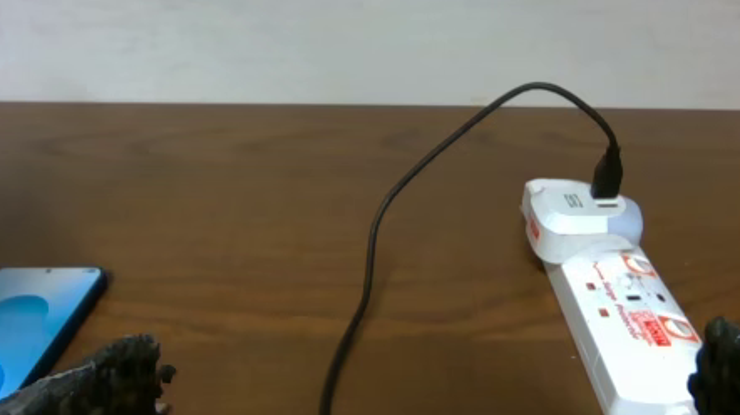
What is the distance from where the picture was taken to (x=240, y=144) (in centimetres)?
53.7

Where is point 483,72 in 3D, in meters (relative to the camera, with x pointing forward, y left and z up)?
(0.580, -0.124, 0.147)

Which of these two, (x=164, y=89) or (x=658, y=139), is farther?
(x=164, y=89)

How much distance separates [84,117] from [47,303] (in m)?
0.311

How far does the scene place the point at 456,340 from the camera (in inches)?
12.62

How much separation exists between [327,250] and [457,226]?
10.2cm

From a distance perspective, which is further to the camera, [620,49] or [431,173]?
[620,49]

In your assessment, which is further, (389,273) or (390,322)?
(389,273)

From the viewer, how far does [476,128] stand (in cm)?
56.5

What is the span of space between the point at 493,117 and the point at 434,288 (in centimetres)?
28.7

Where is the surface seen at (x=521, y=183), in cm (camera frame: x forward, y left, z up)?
(46.8, -13.4, 2.1)

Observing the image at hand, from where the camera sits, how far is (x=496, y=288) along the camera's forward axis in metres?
0.357

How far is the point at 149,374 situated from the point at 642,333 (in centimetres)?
26.3

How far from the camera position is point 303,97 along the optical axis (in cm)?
60.6

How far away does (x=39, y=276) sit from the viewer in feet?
1.202

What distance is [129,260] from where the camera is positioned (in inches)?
15.52

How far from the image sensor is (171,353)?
12.62 inches
